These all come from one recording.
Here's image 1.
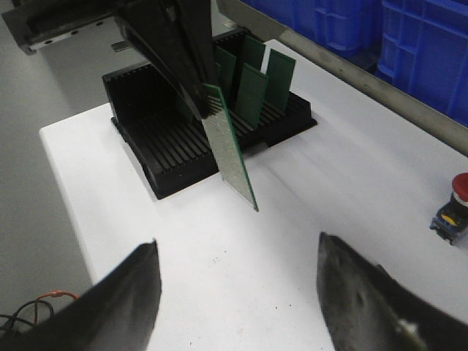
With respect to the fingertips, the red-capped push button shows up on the right side of the frame.
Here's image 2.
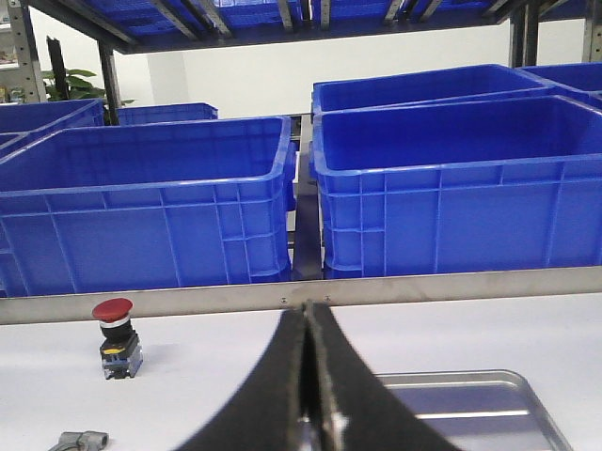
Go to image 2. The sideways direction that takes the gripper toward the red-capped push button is left.
